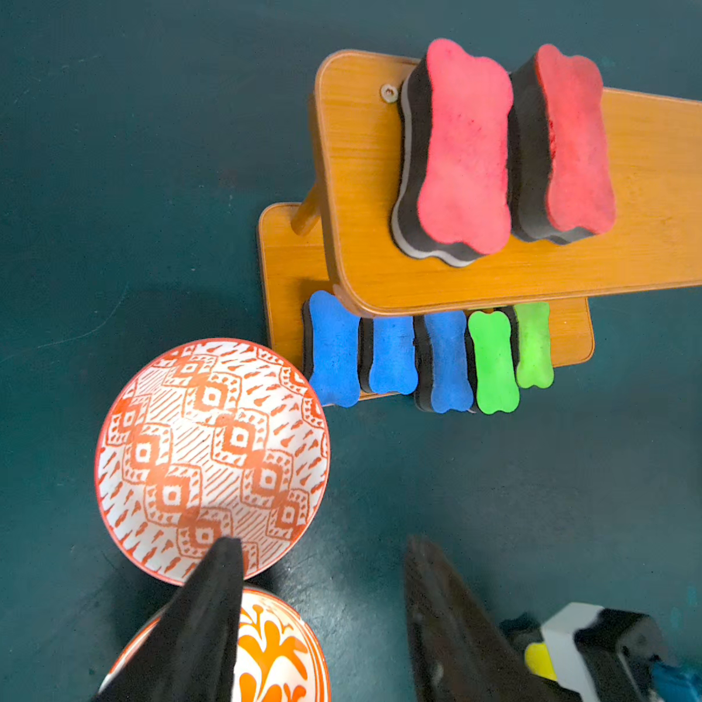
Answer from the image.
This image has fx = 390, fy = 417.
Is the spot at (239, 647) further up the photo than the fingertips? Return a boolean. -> False.
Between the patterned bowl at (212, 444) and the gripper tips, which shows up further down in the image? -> In the image, the gripper tips appear further down.
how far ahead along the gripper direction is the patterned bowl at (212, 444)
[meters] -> 0.125 meters from the fingertips.
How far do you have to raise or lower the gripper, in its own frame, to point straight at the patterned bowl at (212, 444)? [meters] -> Move the gripper 0.074 meters down.
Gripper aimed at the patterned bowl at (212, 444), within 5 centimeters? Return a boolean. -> False
